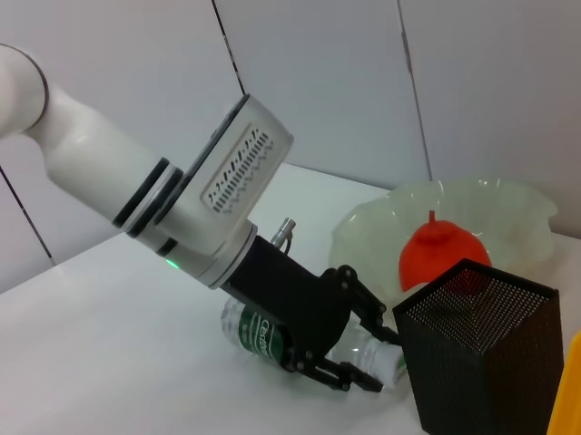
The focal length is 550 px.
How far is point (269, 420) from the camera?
45.4 centimetres

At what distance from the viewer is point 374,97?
0.71 meters

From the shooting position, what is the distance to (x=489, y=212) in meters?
0.58

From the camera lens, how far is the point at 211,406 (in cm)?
48.8

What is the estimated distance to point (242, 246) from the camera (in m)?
0.38

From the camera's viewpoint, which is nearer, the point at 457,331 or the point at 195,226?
the point at 195,226

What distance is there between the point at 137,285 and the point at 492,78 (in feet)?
1.62

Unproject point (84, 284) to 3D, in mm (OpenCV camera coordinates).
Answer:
(-295, 91, 771)

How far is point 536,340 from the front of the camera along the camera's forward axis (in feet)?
1.08

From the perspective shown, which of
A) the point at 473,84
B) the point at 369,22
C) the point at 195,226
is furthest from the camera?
the point at 369,22

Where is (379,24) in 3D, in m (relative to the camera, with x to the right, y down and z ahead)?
(0.097, -0.225, 0.642)

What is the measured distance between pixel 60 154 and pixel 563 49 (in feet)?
1.37

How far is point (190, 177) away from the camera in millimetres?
339

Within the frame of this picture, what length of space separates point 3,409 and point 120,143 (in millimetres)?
373

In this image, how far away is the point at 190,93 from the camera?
0.93 m

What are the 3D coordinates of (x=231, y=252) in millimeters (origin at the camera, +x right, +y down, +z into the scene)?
(-44, 23, 375)

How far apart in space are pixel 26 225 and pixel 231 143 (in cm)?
62.2

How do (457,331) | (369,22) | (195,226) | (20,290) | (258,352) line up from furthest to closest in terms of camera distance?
(20,290) → (369,22) → (258,352) → (457,331) → (195,226)

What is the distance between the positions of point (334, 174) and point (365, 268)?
0.33 metres

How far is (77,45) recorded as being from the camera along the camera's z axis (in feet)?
2.69

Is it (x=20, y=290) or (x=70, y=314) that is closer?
(x=70, y=314)

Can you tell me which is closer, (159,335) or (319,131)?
(159,335)

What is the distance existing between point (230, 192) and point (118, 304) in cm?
41.2
